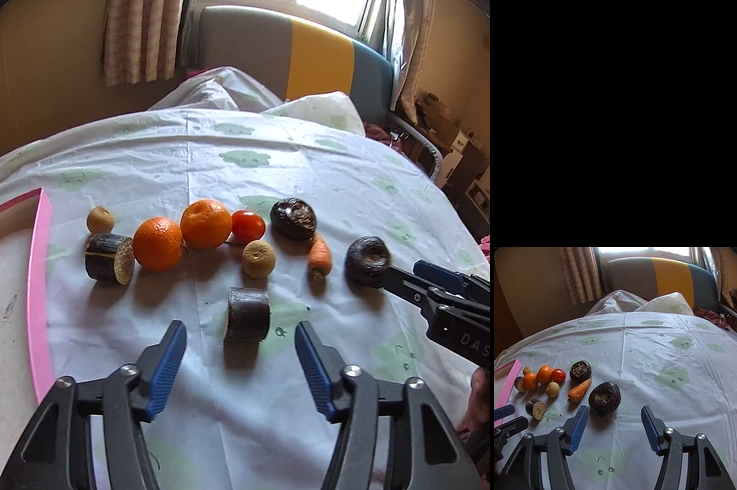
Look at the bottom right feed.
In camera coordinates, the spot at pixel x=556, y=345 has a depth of 316 mm.
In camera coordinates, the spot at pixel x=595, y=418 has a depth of 148 mm.
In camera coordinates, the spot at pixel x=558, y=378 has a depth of 198 mm.
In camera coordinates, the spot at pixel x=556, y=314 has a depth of 1153 mm.
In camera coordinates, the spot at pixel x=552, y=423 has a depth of 148 mm.
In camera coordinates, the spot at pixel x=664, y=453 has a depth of 57 mm.
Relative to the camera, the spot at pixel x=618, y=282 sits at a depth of 748 mm.
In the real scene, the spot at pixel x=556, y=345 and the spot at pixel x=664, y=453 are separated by 360 mm, point to point.
